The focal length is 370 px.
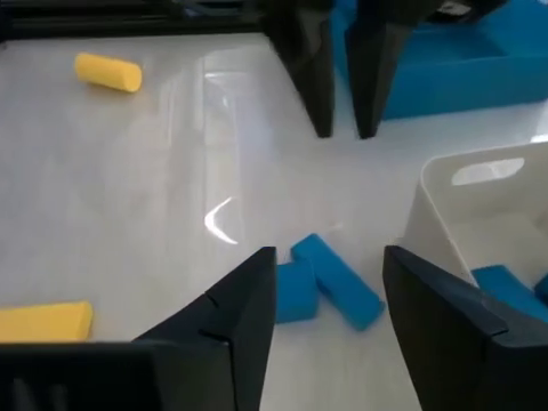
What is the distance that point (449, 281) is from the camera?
0.080 metres

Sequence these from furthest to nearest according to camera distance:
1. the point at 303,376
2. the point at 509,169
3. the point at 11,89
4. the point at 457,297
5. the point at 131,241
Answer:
the point at 11,89 → the point at 131,241 → the point at 509,169 → the point at 303,376 → the point at 457,297

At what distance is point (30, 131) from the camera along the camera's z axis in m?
0.373

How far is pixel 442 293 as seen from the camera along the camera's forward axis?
7.4 centimetres

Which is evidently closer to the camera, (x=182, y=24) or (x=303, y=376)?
(x=303, y=376)

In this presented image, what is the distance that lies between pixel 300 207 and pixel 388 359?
13.4 cm

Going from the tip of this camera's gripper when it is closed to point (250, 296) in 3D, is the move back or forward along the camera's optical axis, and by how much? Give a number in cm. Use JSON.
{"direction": "back", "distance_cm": 3.3}

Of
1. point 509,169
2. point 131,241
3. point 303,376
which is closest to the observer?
point 303,376

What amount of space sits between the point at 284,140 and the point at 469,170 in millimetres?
172

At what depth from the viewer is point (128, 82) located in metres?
0.395

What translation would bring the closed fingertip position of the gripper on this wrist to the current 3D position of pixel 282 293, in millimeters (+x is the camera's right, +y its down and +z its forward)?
(-13, 37, 126)

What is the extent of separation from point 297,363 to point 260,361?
0.543 feet

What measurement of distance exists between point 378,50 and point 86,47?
0.420 metres

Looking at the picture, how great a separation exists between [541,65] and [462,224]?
0.197 metres

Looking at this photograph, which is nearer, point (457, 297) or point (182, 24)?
point (457, 297)

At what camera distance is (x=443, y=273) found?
0.085 metres

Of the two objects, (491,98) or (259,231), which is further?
(491,98)

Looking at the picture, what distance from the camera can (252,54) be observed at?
456 millimetres

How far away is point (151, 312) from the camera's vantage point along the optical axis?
0.259 m

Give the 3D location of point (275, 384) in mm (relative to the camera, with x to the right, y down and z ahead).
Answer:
(1, 109, 227)

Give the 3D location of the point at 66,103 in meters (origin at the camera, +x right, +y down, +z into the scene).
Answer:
(-0.213, -0.105, 0.398)

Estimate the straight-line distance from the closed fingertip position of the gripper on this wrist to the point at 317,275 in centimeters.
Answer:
15.0

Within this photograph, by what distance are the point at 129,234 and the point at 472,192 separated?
262 mm

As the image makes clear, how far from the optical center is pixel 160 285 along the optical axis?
270 millimetres

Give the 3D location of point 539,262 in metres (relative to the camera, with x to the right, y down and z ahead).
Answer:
(0.204, 0.044, 0.270)

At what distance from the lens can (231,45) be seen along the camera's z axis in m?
0.469

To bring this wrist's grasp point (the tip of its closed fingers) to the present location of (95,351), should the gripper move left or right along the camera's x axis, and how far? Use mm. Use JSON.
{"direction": "left", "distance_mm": 36}
